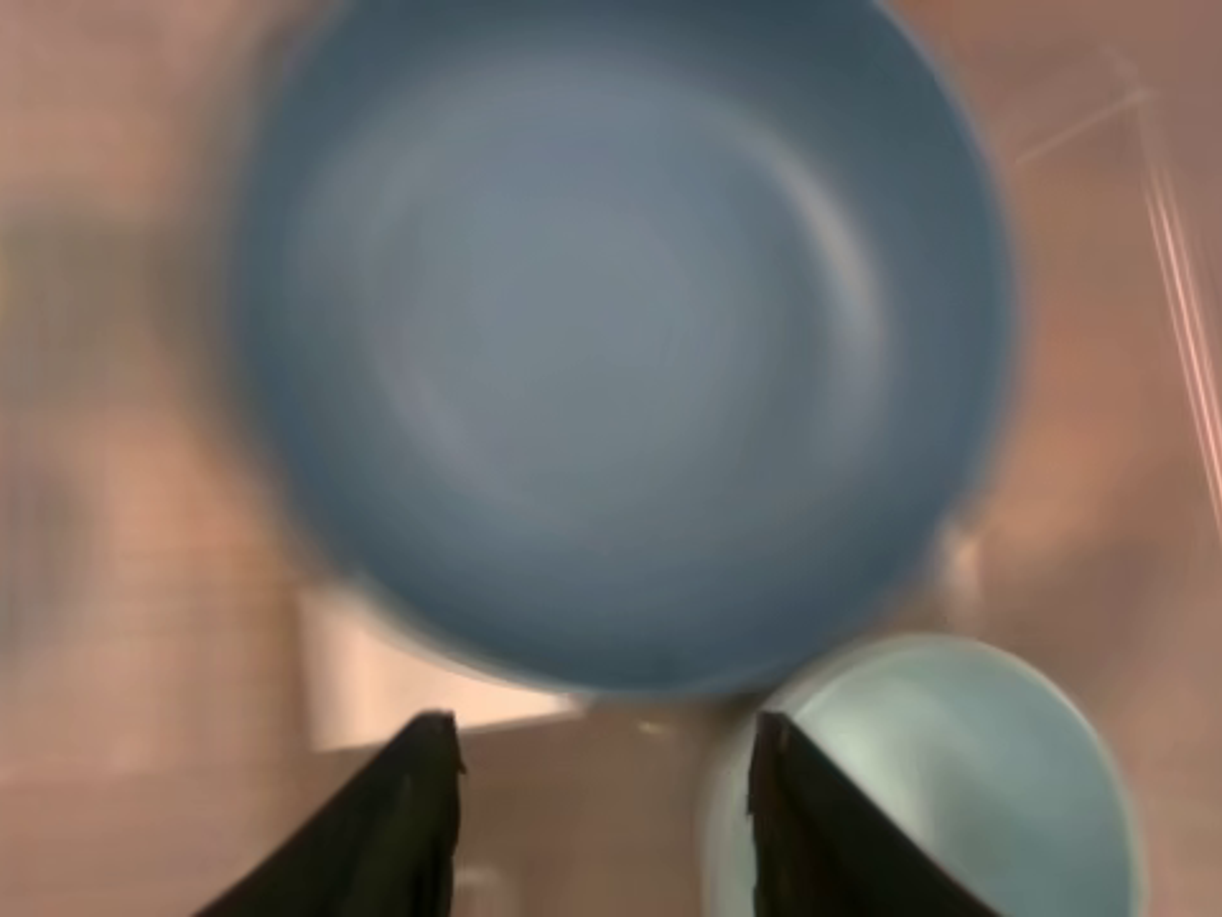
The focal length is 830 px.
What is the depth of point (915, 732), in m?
0.25
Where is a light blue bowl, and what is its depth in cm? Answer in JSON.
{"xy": [955, 790], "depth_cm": 25.0}
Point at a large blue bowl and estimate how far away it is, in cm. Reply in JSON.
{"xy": [622, 309], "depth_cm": 25.0}
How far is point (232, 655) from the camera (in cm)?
23.8
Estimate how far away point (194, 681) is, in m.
0.23
